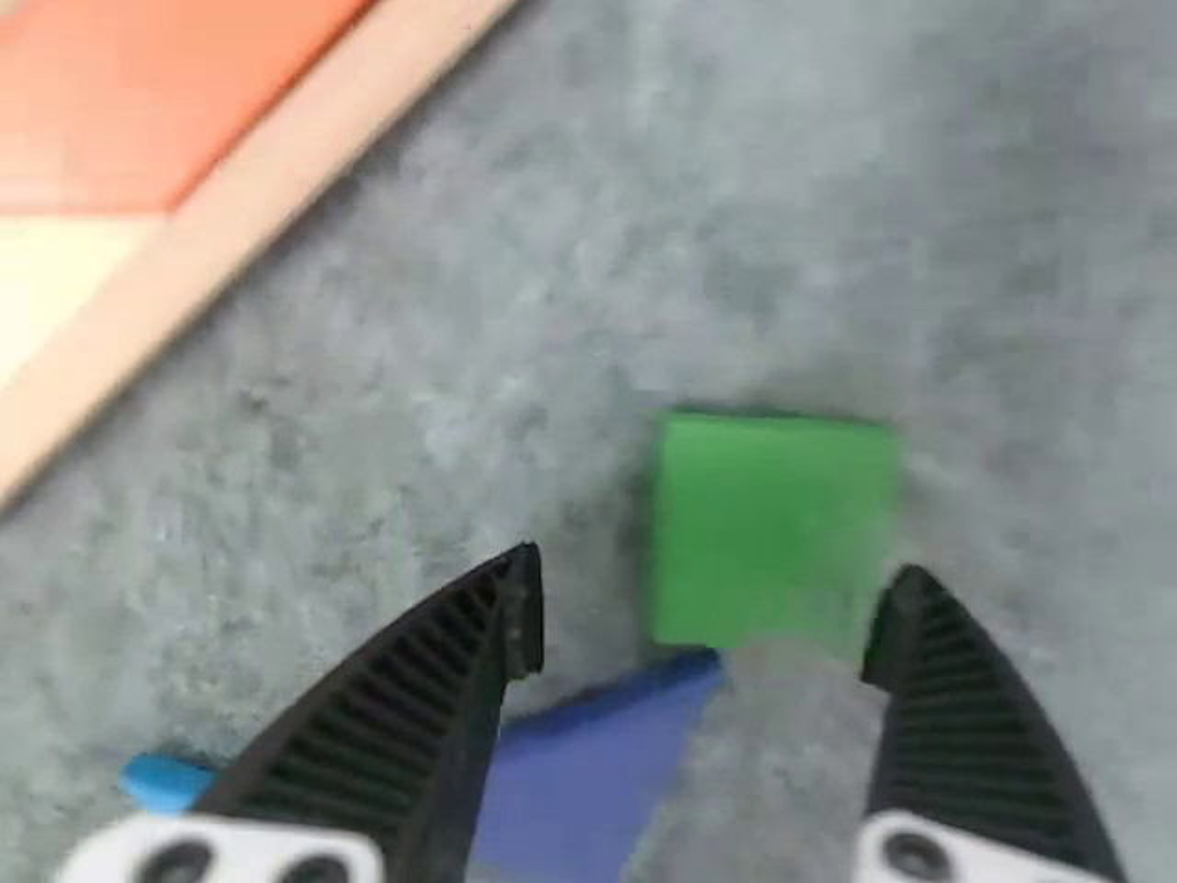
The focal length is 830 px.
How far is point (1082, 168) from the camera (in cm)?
12.9
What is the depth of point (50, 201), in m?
0.102
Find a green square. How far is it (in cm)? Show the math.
Location: (775, 506)
Edges: (763, 633), (781, 419)
Size in the image = sqrt((781 - 763)**2 + (633 - 419)**2) = 215 px
Physical size ~ 3.5 cm
Distance = focal length * physical size / size in the image = 830 * 3.5 / 215 = 13.5 cm
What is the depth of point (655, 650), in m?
0.143
